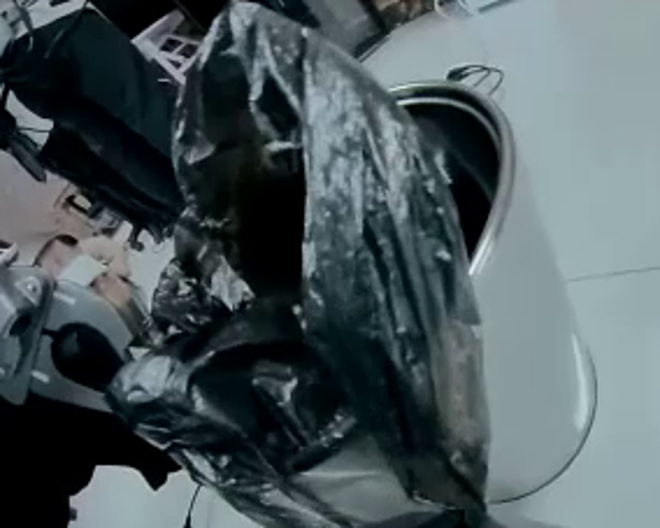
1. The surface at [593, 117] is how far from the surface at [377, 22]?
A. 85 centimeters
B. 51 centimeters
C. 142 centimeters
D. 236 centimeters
C. 142 centimeters
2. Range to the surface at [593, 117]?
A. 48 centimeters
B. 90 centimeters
A. 48 centimeters
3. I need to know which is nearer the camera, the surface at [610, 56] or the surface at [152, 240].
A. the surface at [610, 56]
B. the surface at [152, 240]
A. the surface at [610, 56]
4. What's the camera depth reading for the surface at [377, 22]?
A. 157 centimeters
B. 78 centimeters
A. 157 centimeters
